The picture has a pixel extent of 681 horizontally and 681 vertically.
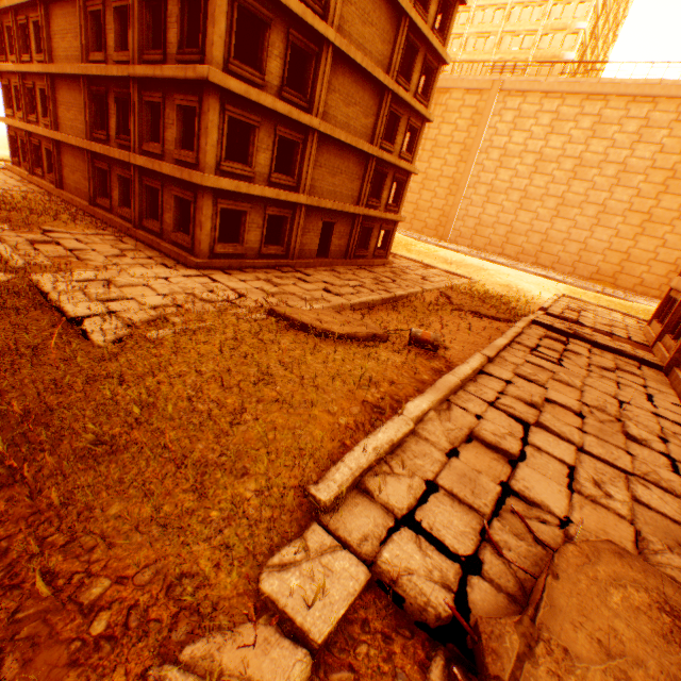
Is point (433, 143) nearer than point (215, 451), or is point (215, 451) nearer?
point (215, 451)

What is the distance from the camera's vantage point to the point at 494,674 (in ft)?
8.19

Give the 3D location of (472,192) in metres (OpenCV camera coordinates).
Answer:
(16.88, -18.91, 43.38)

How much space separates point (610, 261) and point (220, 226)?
3968 centimetres

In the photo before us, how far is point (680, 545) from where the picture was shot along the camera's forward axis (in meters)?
4.85

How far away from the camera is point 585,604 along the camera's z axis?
123 inches

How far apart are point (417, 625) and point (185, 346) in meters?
5.92

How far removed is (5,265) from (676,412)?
19297 millimetres

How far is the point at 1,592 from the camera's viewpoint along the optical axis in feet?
10.5

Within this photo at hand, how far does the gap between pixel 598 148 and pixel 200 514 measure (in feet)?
157

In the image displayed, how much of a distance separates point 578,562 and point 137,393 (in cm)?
596

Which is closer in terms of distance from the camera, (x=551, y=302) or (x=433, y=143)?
(x=551, y=302)

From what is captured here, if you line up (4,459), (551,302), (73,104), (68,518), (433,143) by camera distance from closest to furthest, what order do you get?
(68,518) < (4,459) < (73,104) < (551,302) < (433,143)

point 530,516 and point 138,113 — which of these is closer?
point 530,516

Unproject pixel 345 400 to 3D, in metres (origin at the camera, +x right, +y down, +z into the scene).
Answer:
(0.08, 1.03, 5.83)

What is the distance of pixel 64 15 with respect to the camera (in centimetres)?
1659

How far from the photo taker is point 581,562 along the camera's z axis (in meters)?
3.54

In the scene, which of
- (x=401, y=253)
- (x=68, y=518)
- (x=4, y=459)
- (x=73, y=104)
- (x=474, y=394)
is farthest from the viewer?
(x=401, y=253)

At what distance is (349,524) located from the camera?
3955 mm

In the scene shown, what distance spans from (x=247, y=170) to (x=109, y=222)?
8.68 meters

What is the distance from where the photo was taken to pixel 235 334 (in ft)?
23.8

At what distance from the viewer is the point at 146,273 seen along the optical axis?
37.6ft

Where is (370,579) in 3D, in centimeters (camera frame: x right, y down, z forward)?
(32, 250, 356)
